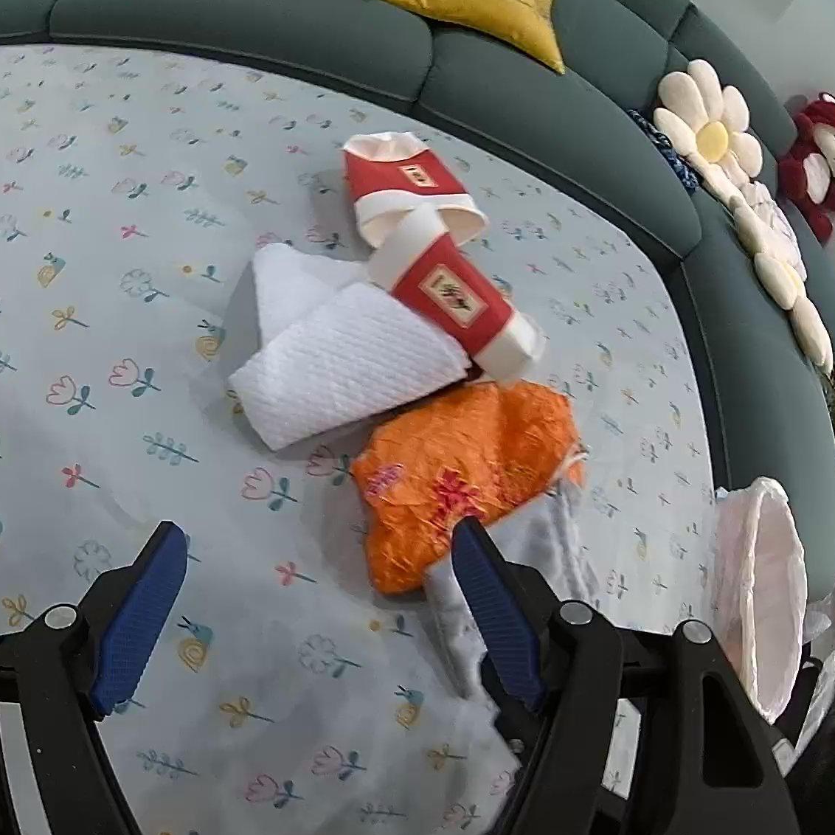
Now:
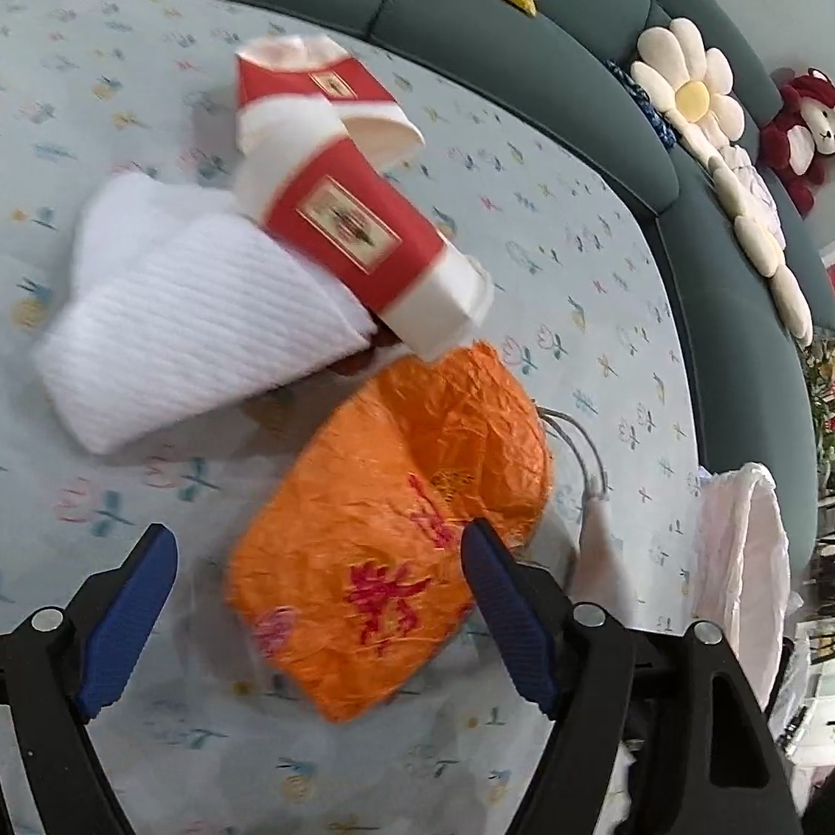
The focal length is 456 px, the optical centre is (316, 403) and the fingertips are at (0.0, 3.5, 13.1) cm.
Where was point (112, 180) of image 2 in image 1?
[262, 248]
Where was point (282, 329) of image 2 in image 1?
[413, 364]
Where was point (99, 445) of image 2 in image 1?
[280, 444]
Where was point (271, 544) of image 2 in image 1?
[391, 519]
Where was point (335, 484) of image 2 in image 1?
[434, 476]
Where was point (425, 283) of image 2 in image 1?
[502, 336]
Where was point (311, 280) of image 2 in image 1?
[430, 332]
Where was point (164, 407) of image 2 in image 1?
[331, 415]
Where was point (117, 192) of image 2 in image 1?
[272, 259]
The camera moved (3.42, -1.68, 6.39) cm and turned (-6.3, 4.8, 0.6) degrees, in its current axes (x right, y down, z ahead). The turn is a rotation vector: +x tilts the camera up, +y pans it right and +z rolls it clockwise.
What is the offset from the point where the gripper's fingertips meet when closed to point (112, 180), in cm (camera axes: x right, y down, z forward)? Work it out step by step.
In image 1: (262, 248)
Lens distortion: too large to triangulate
Estimated depth: about 15.3 cm
Right of the camera: about -8.1 cm
Down from the camera: about -8.9 cm
Offset = (right, down, depth) - fingertips = (-8.1, -8.9, 15.3) - (0.0, 3.5, 13.1) = (-8.1, -12.4, 2.2) cm
Would the fingertips close on that exact spot? no
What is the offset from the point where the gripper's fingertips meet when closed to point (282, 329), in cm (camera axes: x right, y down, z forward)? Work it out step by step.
In image 1: (413, 364)
Lens distortion: small
Without the rotation = (413, 364) rotated by (6.3, -4.8, -0.6) degrees = (374, 313)
Parallax in x = 374 - 282 = 92 px
Pixels from centre = 374 - 316 = 58 px
Depth = (focal length * move right - pixels from centre * move ahead) / parallax = (456 * 3.42 - 58 * 6.39) / 92 = (1559.52 - 370.62) / 92 = 1188.9 / 92 = 12.9 cm
Right of the camera = (x - centre x) * depth / focal length = (282 - 316) * 12.9 / 456 = -1.0 cm
Down from the camera = (y - centre y) * depth / focal length = (329 - 403) * 12.9 / 456 = -2.1 cm
Offset = (right, down, depth) - fingertips = (-1.0, -2.1, 12.9) - (0.0, 3.5, 13.1) = (-1.0, -5.6, -0.2) cm
Would the fingertips close on that exact spot? no
